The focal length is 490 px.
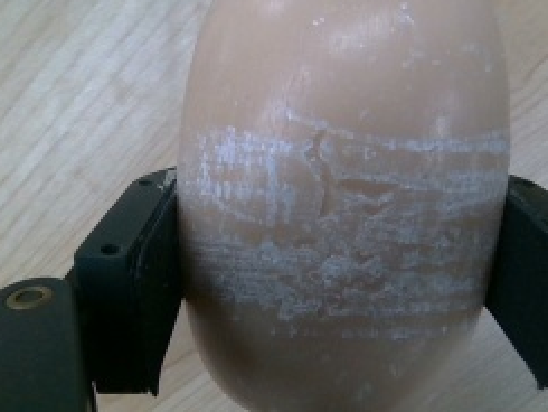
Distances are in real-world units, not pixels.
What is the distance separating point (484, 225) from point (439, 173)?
13 mm

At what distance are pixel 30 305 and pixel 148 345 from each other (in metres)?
0.017

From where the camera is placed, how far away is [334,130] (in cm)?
6.2

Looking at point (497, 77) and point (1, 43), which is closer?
point (497, 77)

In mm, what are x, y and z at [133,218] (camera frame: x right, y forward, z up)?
(-21, 74, -2)

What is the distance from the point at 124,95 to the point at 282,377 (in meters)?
0.080

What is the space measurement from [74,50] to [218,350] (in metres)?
0.083

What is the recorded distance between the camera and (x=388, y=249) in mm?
66

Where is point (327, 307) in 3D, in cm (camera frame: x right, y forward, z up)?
(0.8, 6.9, -1.4)

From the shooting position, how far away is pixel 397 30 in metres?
0.061

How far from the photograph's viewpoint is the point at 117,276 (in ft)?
0.214

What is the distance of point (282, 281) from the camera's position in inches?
2.70

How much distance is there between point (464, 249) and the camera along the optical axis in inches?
2.73

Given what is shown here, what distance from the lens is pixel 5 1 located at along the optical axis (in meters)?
0.116

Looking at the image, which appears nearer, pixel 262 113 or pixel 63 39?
pixel 262 113

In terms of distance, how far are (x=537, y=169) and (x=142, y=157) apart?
98 millimetres

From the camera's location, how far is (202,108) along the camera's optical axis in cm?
6.9

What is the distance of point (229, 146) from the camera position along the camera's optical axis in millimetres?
66

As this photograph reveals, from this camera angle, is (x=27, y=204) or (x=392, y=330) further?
(x=27, y=204)

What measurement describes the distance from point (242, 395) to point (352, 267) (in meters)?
0.031

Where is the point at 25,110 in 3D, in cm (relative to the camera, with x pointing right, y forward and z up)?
(-6.3, 12.3, 2.4)
